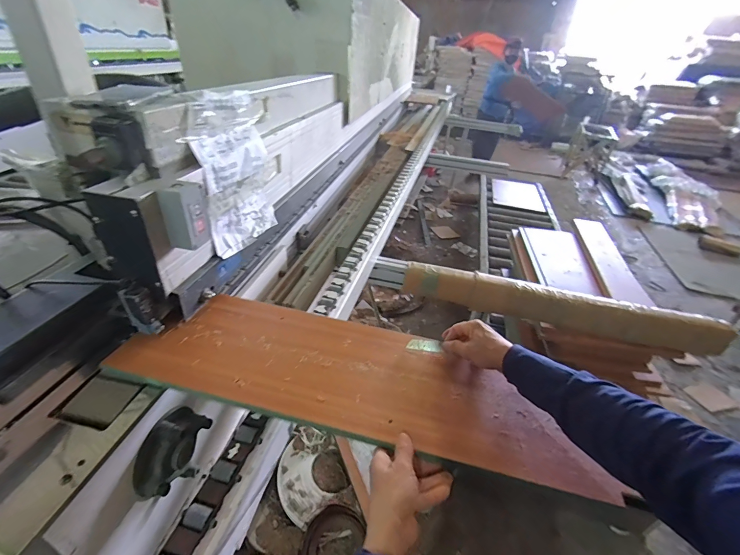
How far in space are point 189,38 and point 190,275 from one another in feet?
3.733

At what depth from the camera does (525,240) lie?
1428 millimetres

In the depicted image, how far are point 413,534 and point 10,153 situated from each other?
2867 millimetres

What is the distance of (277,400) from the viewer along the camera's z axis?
18.82 inches

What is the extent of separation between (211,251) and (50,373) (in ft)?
0.978

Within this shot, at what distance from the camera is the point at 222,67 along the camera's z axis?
1276mm

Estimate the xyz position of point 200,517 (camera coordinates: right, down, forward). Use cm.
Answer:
(-18.3, 26.0, 37.5)

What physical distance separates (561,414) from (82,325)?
72.3 centimetres

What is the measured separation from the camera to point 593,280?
1.218 meters

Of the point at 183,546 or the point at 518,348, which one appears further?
the point at 518,348

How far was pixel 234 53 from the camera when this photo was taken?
1.243 meters

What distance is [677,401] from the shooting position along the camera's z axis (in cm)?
154.3

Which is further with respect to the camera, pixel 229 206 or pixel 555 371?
pixel 229 206

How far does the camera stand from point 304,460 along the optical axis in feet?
3.767

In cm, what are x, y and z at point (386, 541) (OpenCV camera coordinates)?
(1.6, 25.1, 33.0)

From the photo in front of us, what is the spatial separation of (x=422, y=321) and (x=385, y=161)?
85.6 cm

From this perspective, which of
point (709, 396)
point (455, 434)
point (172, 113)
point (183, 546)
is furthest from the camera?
point (709, 396)

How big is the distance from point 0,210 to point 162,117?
0.870 ft

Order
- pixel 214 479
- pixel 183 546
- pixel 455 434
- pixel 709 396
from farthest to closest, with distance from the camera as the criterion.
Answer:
pixel 709 396 → pixel 455 434 → pixel 214 479 → pixel 183 546

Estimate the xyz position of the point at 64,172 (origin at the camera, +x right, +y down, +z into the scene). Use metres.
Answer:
(-0.466, -0.160, 0.528)

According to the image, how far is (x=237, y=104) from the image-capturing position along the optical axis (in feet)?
2.182

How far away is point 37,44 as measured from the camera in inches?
19.03
